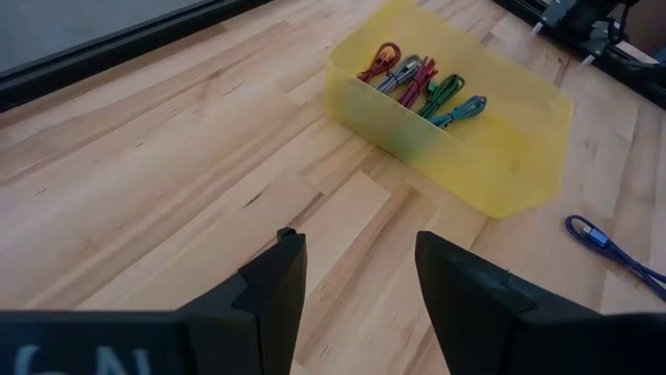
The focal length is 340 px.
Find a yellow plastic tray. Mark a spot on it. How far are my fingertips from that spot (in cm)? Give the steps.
Where the fingertips would meet: pixel (367, 250), depth ≈ 11.0 cm
Yellow plastic tray: pixel (523, 124), depth ≈ 42.2 cm
Ahead = object depth − fingertip depth = 42.2 − 11.0 = 31.2 cm
Right of the fingertips ≈ 22.7 cm
Down from the fingertips ≈ -10.3 cm
Straight-line distance = √(ahead² + right² + down²) = √(31.2² + 22.7² + (-10.3)²) = 39.9 cm
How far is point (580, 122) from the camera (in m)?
0.51
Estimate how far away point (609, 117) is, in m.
0.54
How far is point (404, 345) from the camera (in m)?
0.27
